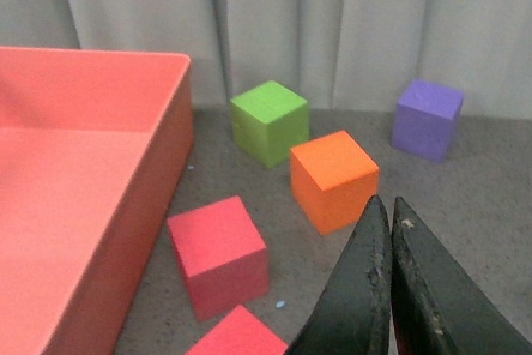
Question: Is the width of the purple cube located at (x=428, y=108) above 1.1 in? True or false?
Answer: True

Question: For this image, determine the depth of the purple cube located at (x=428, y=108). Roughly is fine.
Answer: Around 20 in

